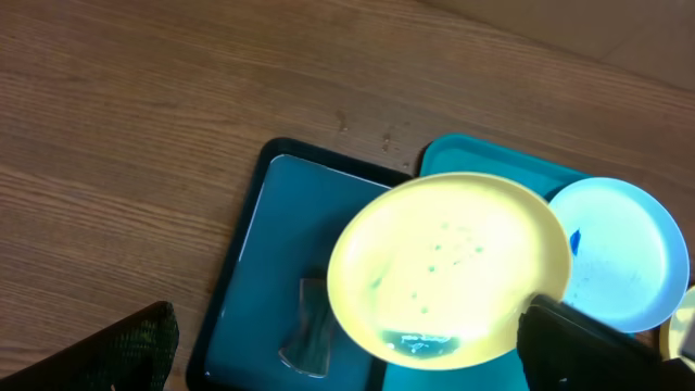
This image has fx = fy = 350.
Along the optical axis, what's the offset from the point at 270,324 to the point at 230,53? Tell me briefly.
6.5 cm farther.
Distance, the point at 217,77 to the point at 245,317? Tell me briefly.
~28.3 cm
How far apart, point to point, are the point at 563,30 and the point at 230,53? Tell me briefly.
About 45.7 cm.
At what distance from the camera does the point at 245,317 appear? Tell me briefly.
It's about 37.0 cm away.
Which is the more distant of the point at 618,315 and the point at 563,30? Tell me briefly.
The farther one is the point at 563,30.
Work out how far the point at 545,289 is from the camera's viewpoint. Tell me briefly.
28.1 cm or so.
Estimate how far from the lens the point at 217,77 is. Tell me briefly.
Around 42.8 cm.
